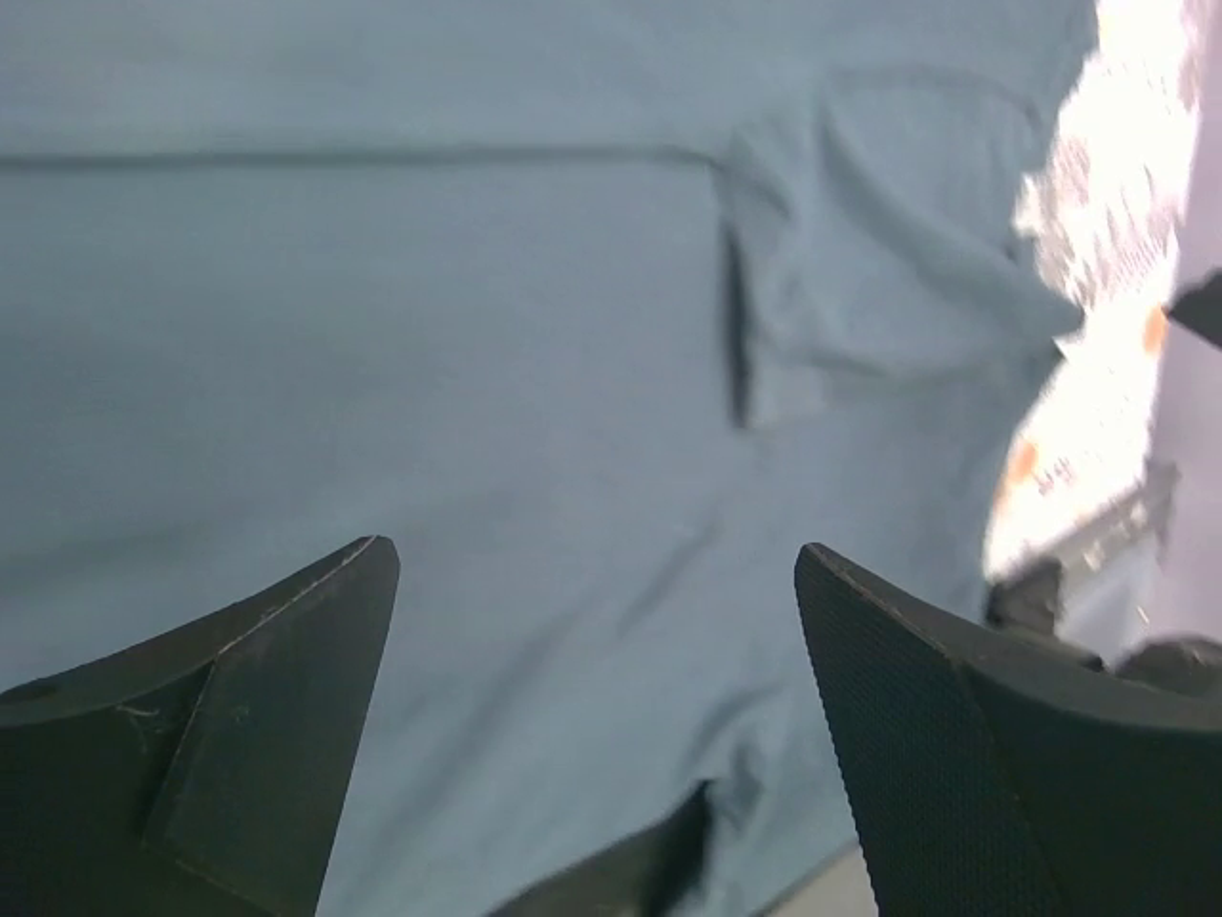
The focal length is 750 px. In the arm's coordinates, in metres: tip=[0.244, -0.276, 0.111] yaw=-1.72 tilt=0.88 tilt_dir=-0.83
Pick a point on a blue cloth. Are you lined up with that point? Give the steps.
Blue cloth: at (358, 268)
Where the gripper would land if lowered vertically: (402, 465)
Error right in the image: about -0.010 m
Error up in the image: about 0.056 m
Image right, in the arm's axes = (cos(yaw), sin(yaw)) = (cos(-1.72), sin(-1.72)) = (-0.149, -0.989)
Image up, in the arm's axes = (-sin(yaw), cos(yaw)) = (0.989, -0.149)
Move = error right * image right + error up * image up = -0.010 * (-0.149, -0.989) + 0.056 * (0.989, -0.149) = (0.057, 0.002) m
New position = tip + move = (0.244, -0.276) + (0.057, 0.002) = (0.301, -0.274) m
Length of the move = sqrt(0.057^2 + 0.002^2) = 0.057 m
Lined up (within 0.02 m)? 0.057 >= 0.02, so no
